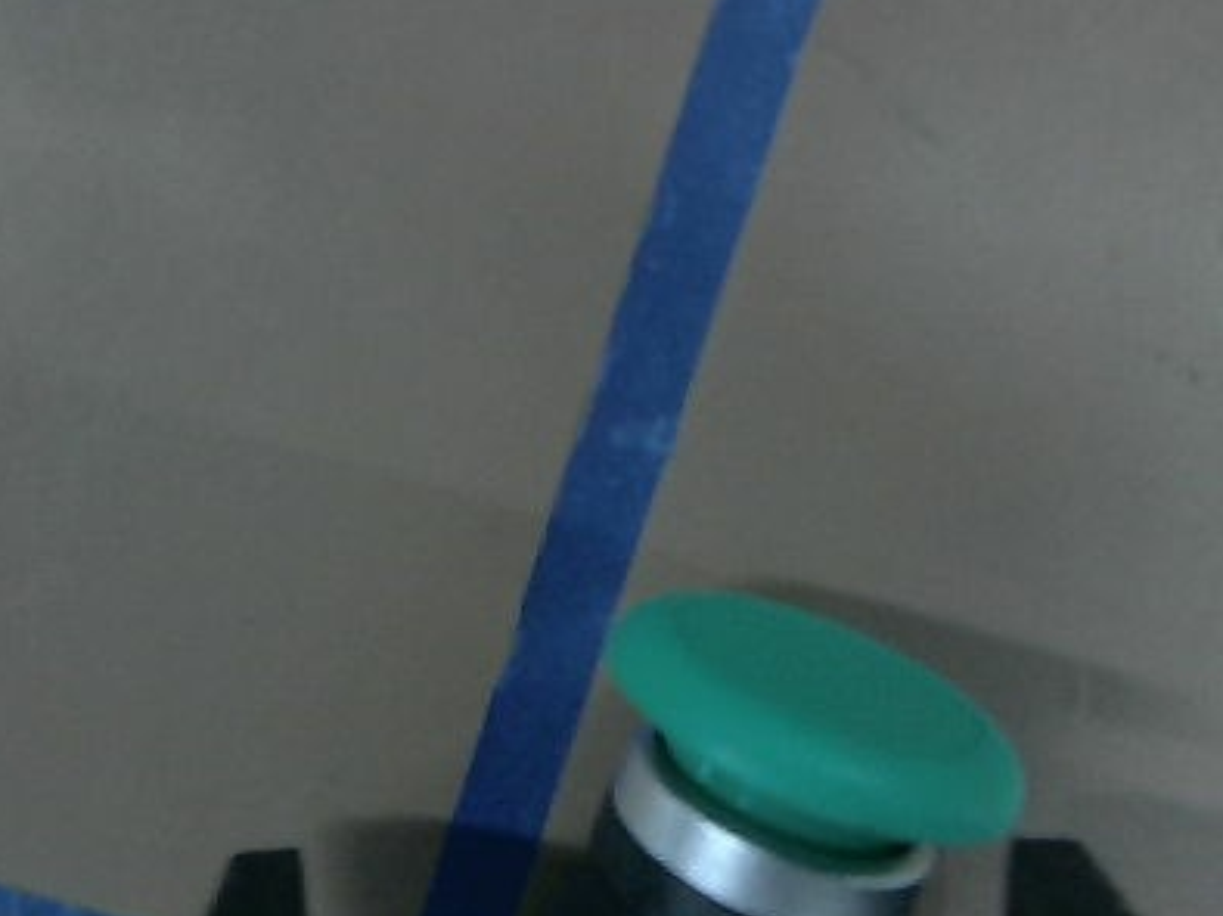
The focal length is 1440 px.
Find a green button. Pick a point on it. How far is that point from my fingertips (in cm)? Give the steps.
Where the fingertips would meet: pixel (647, 904), depth ≈ 16.0 cm
Green button: pixel (821, 737), depth ≈ 13.8 cm
Forward = object depth − fingertip depth = 13.8 − 16.0 = -2.2 cm
Right of the fingertips ≈ 1.5 cm
Down from the fingertips ≈ -2.4 cm
Distance = √(forward² + right² + down²) = √((-2.2)² + 1.5² + (-2.4)²) = 3.6 cm
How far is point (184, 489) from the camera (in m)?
0.16
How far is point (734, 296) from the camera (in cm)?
16.0
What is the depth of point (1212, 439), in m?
0.16
